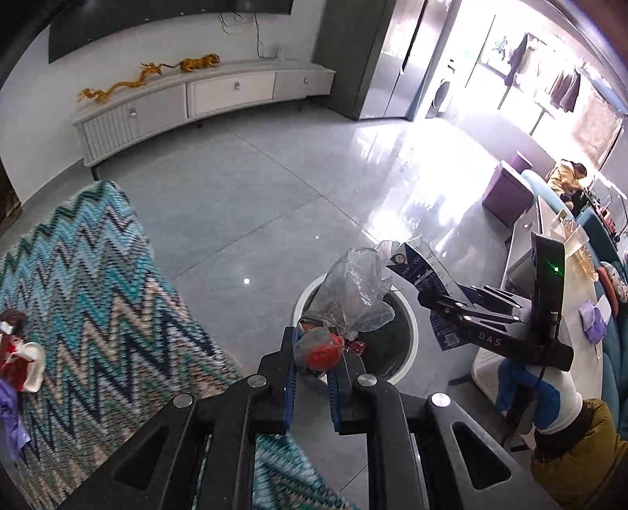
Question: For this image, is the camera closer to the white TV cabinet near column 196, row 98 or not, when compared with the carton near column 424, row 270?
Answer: no

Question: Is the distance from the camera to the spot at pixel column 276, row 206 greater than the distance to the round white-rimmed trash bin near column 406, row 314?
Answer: yes

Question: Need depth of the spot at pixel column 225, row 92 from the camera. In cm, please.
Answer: The spot at pixel column 225, row 92 sits about 106.5 cm away.

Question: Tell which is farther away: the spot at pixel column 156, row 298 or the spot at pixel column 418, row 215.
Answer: That would be the spot at pixel column 418, row 215.

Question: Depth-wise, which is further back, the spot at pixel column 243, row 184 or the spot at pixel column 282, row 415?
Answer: That would be the spot at pixel column 243, row 184.

